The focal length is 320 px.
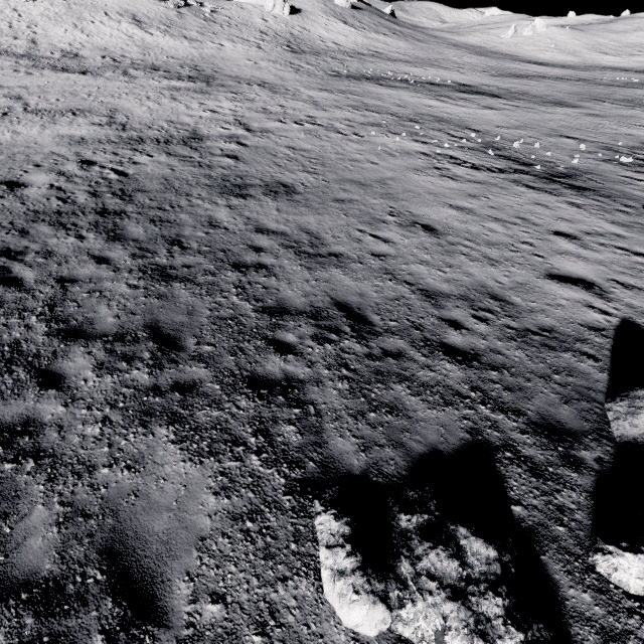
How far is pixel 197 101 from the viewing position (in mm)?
22672

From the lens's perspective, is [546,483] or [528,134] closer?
[546,483]

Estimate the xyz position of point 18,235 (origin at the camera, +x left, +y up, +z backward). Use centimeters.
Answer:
(875, 248, -929)

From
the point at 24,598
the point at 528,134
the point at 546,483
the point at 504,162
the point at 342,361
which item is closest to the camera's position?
the point at 24,598

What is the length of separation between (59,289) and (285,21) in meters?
63.0

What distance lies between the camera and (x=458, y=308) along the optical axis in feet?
26.9

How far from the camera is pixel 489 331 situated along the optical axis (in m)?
7.61

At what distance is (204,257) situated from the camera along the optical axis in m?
9.07

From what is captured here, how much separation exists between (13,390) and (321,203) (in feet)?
34.0

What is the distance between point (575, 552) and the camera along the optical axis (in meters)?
4.21

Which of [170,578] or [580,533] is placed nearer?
[170,578]

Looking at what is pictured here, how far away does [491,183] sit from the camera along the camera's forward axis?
14805mm

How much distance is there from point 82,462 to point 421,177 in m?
15.7

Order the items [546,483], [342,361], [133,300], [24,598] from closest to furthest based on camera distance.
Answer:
[24,598]
[546,483]
[342,361]
[133,300]

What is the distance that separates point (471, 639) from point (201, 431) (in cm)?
420

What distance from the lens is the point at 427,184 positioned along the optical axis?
47.1ft

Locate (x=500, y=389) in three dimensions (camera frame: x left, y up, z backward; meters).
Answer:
(-3.47, -1.32, -6.26)

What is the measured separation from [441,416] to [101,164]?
16.9 m

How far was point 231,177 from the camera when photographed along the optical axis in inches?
543

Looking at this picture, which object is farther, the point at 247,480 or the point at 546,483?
the point at 546,483

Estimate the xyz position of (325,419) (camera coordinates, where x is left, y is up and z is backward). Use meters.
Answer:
(-0.06, -1.65, -5.46)

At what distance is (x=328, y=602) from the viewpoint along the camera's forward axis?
3.65 m

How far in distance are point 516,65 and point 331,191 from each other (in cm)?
5921
